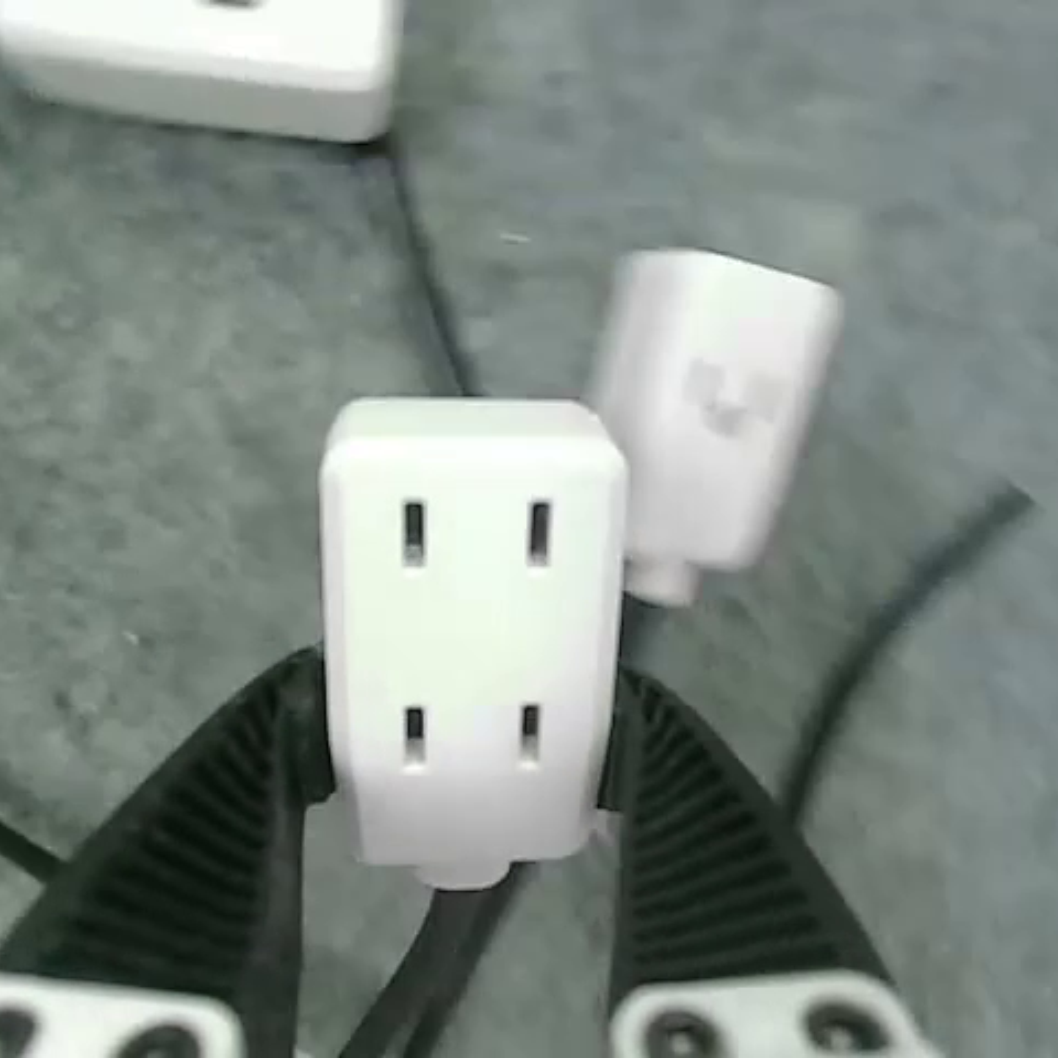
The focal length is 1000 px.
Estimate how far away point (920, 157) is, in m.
0.201
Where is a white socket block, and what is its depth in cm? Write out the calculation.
Location: (470, 512)
Edge pixels: (327, 643), (616, 643)
Size in pixels = 616 − 327 = 289 px
Physical size ≈ 3.3 cm
Depth = focal length × physical size / size in pixels = 1000 × 3.3 / 289 = 11.4 cm
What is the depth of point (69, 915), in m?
0.085
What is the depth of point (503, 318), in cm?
18.3
